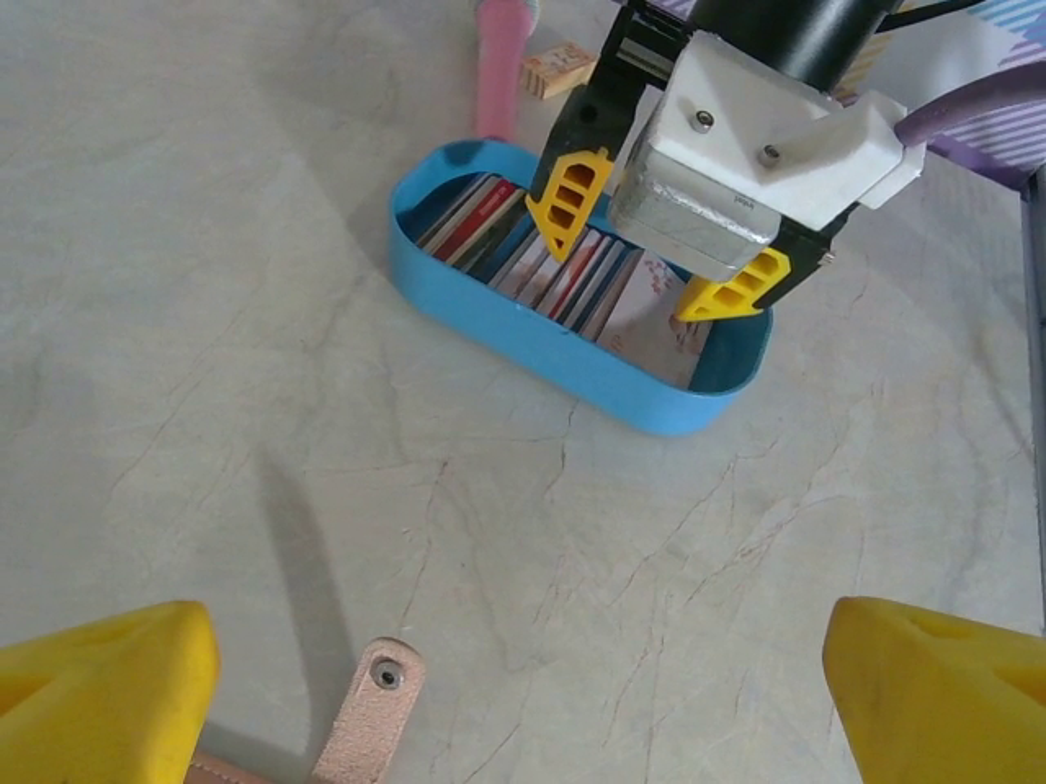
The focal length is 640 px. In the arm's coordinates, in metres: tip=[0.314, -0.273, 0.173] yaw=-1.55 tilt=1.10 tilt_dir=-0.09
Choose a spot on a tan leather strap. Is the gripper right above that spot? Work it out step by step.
Tan leather strap: pixel (368, 721)
Where the gripper would land: (424, 766)
Error right in the picture: about -0.021 m
Error up in the picture: about 0.011 m
Picture right, in the arm's axes = (cos(yaw), sin(yaw)) = (cos(-1.55), sin(-1.55)) = (0.021, -1.000)
Picture up, in the arm's axes = (-sin(yaw), cos(yaw)) = (1.000, 0.021)
Move = error right * picture right + error up * picture up = -0.021 * (0.021, -1.000) + 0.011 * (1.000, 0.021) = (0.011, 0.021) m
Target = tip + move = (0.314, -0.273) + (0.011, 0.021) = (0.325, -0.252) m
Length of the move = sqrt(0.011^2 + 0.021^2) = 0.024 m
Lined up (within 0.02 m)? 0.024 >= 0.02, so no
